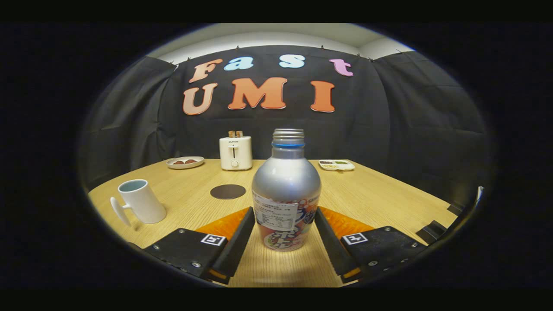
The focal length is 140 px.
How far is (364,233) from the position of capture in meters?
0.072

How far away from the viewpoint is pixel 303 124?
0.802 meters

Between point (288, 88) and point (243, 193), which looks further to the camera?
point (288, 88)

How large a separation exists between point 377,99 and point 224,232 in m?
1.088

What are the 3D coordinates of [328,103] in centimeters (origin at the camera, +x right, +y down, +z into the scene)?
(29.9, -38.9, 76.0)

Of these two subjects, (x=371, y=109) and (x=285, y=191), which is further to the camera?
(x=371, y=109)

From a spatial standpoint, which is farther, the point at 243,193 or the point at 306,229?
the point at 243,193

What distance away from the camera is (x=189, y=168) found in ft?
1.796

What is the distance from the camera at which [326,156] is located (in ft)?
2.730

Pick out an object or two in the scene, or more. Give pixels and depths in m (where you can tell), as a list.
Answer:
- silver bottle (285, 185): 0.110 m
- white cup (140, 202)
- wooden table (389, 194): 0.295 m
- white toaster (236, 152): 0.558 m
- dark round coaster (228, 191): 0.348 m
- small plate (185, 162)

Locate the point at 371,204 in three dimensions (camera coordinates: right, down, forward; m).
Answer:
(0.219, 0.128, 0.262)

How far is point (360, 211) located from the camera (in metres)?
0.240

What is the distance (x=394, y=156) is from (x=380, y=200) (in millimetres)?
715

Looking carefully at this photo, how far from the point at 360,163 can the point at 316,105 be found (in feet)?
1.696

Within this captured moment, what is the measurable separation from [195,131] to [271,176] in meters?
0.967

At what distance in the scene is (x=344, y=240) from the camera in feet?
0.232

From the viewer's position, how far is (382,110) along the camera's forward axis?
715 mm

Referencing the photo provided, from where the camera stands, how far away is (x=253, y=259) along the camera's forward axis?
0.421 feet
